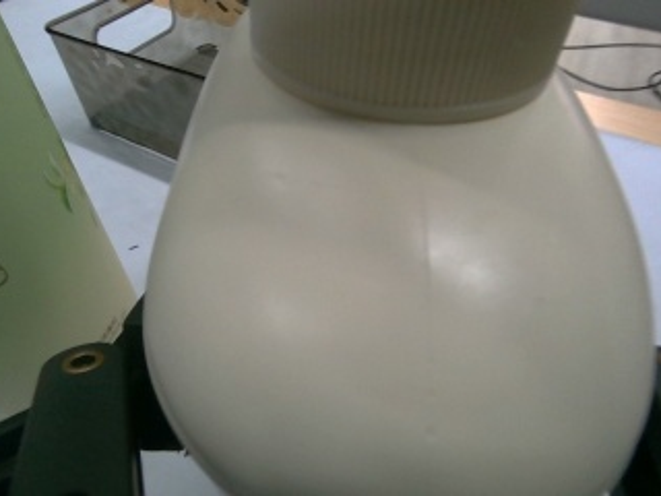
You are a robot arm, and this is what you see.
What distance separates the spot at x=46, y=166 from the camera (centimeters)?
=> Maybe 11.9 cm.
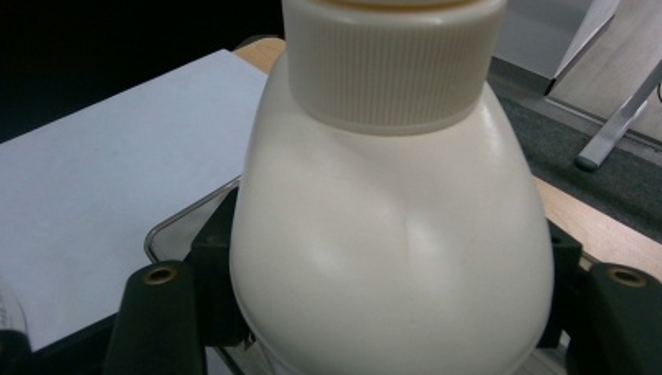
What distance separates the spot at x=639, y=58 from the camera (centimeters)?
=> Maybe 158.8 cm.
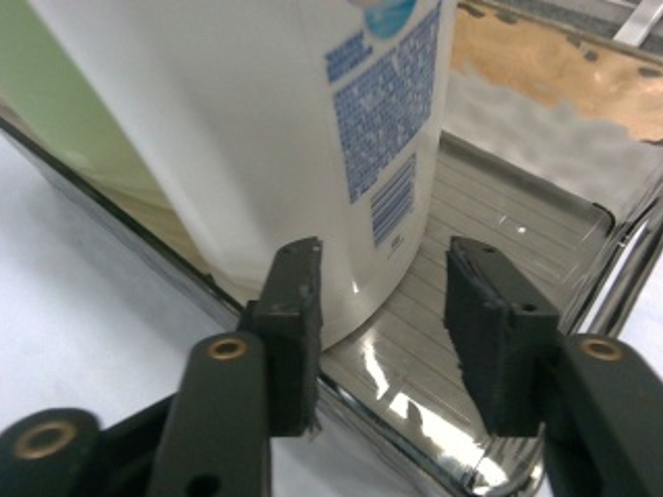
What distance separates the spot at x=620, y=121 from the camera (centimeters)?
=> Maybe 17.2 cm.
